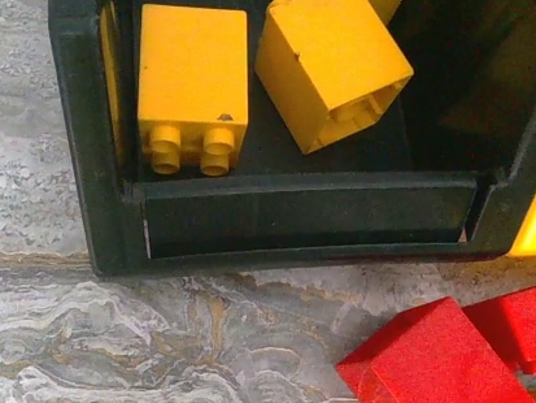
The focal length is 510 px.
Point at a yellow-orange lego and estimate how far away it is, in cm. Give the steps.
Pixel: (194, 47)
Opposite edges: (191, 165), (195, 8)
Apparent size = √((195 − 191)² + (165 − 8)²) = 157 px
Actual size ≈ 4.7 cm
Distance from the camera = focal length × actual size / apparent size = 510 × 4.7 / 157 = 15.3 cm
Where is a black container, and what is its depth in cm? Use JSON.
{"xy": [500, 27], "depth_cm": 13.4}
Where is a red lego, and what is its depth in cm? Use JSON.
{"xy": [427, 375], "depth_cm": 13.8}
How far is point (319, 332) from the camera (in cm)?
17.0
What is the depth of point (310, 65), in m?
0.154
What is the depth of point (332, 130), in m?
0.178
